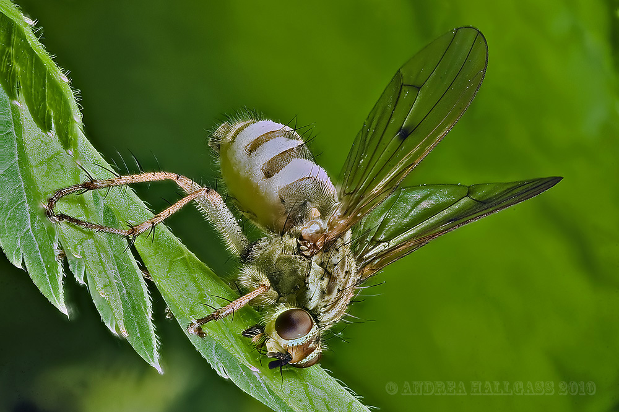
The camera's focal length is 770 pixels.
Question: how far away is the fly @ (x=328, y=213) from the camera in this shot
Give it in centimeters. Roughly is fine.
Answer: 3 centimeters

